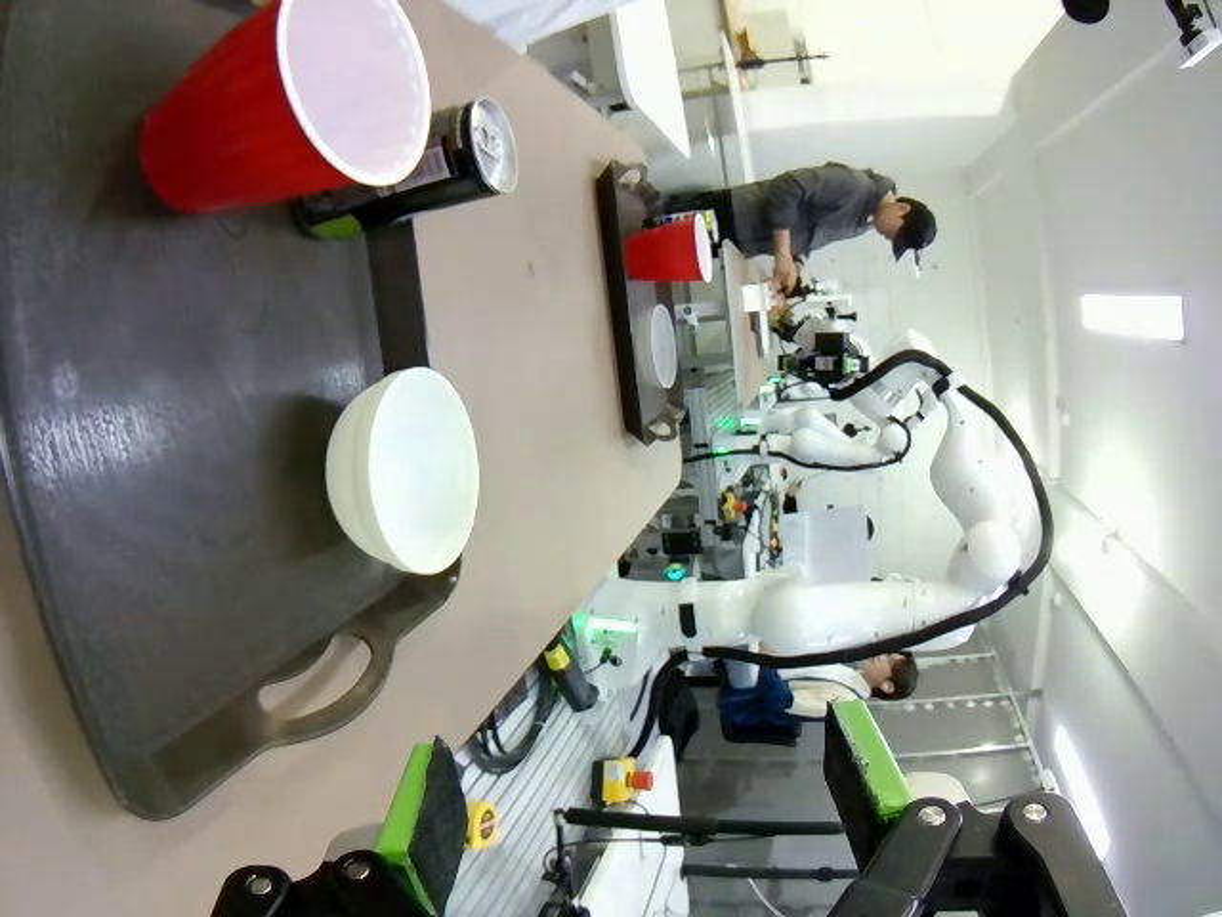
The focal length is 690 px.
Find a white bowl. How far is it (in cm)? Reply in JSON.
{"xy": [405, 472], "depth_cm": 37.0}
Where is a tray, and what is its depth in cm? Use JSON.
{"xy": [155, 497], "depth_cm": 26.3}
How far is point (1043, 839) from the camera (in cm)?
7.6
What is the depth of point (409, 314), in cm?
41.1
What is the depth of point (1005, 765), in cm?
385.7
